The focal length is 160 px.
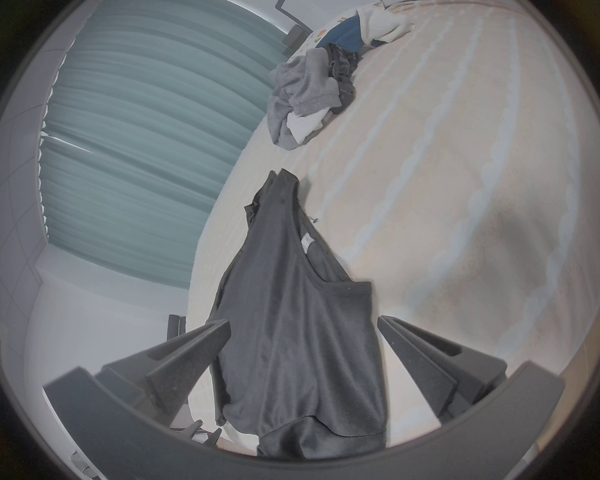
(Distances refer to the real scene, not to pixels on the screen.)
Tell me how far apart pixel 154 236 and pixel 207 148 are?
1.223 meters

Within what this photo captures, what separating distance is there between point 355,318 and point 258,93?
5.366 ft

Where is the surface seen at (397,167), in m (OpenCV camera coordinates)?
(0.101, -0.075, 0.142)

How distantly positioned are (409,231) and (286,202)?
17.0cm

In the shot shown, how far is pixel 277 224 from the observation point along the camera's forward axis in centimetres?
25.3

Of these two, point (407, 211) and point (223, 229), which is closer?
point (407, 211)

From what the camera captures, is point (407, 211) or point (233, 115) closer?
point (407, 211)

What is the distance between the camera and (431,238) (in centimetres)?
10.5

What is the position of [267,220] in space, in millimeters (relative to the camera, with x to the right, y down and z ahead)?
(-56, -34, 277)

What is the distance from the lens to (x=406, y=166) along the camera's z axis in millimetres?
135

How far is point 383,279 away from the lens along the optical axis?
127 millimetres

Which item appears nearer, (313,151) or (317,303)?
(317,303)

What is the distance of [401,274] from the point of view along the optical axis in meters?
0.116

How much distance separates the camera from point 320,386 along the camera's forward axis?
0.407 feet

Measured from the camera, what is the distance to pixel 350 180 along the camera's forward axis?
18.8 centimetres

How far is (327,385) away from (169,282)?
2.802 m

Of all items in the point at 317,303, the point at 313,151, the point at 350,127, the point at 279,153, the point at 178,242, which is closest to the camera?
the point at 317,303

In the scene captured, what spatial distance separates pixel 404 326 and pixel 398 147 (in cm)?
17.4

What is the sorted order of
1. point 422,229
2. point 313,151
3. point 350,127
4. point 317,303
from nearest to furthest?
point 422,229, point 317,303, point 350,127, point 313,151

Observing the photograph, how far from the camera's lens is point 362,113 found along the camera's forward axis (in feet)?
0.673

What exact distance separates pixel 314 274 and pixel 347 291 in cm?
4.5

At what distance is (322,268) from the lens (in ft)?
0.576

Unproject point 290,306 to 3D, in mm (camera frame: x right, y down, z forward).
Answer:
(-11, 81, 191)
